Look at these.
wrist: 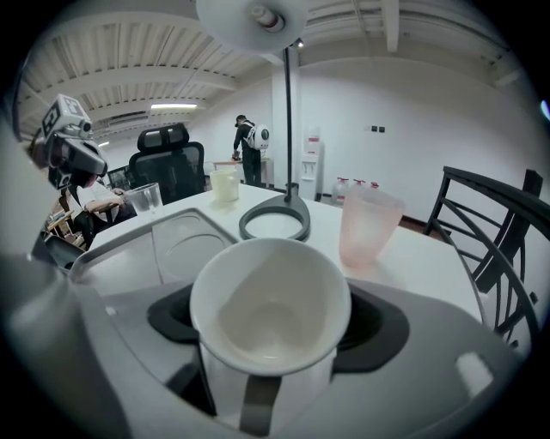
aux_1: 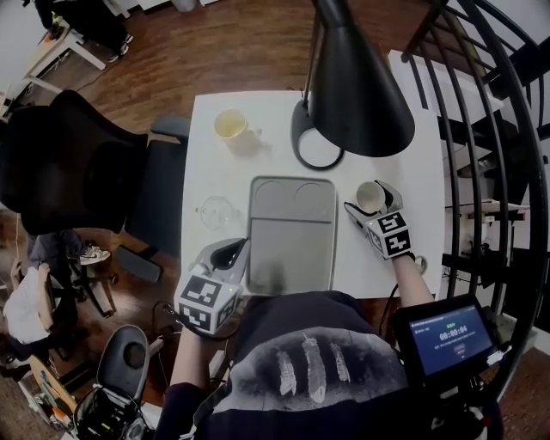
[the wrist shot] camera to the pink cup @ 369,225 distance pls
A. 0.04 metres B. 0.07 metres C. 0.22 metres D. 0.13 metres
D
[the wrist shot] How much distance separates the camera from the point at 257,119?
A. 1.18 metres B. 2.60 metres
B
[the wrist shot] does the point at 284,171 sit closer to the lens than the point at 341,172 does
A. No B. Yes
A
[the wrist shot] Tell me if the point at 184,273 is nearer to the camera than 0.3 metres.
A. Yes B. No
A
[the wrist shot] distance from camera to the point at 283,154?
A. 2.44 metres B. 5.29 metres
A
